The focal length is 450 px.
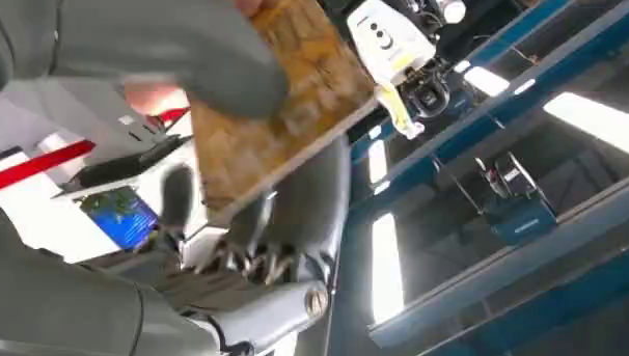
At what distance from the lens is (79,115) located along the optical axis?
52.92 inches

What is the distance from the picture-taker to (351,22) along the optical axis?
2.000m

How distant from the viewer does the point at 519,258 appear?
2355 millimetres

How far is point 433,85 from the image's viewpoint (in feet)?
7.427

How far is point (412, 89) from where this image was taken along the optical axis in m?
2.226

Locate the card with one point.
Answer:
[320, 82]

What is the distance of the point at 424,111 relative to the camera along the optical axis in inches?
89.25

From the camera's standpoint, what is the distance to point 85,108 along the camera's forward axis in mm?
1331

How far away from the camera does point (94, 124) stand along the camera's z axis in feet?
4.419
